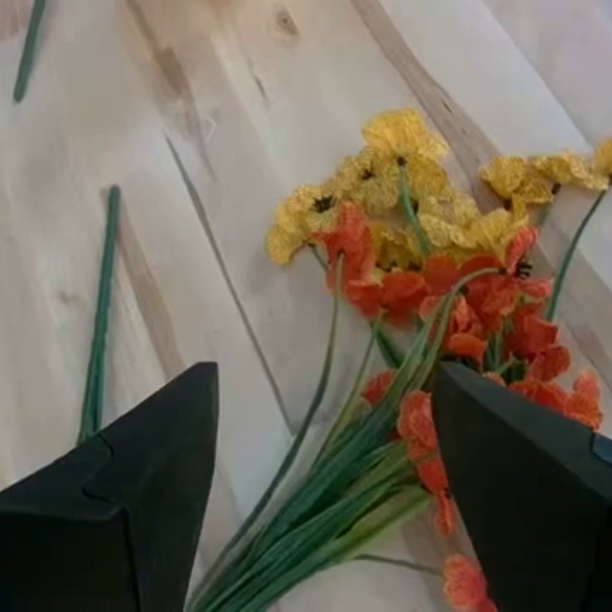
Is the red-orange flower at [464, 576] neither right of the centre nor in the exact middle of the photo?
no
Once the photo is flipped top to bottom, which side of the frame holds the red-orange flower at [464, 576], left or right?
right
